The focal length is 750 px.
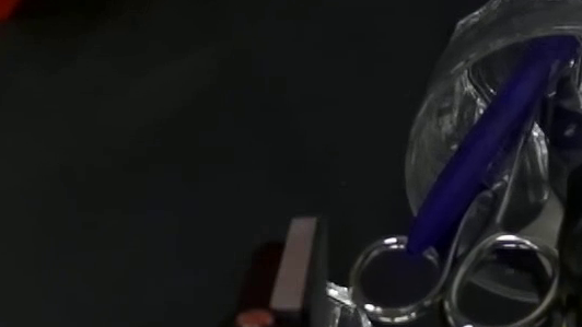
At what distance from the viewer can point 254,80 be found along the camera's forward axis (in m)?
0.32

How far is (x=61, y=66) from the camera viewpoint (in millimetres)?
341

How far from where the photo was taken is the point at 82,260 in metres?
0.38

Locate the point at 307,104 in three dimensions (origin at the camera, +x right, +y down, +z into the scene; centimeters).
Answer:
(0.8, -2.5, 32.2)

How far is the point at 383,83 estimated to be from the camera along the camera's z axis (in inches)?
12.23

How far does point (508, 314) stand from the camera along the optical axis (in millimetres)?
335

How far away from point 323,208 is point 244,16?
3.60 inches

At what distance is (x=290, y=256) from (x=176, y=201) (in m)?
0.22

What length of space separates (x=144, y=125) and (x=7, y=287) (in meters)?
0.12

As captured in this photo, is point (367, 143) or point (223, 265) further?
point (223, 265)

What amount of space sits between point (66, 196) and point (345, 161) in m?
0.14

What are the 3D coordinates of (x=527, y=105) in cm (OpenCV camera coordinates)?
(6.9, -1.7, 21.1)

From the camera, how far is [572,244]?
7.12 inches

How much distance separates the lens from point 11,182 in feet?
1.21

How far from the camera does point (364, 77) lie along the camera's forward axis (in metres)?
0.31

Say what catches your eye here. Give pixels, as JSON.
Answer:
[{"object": "metal-ringed scissors", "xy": [453, 299]}]
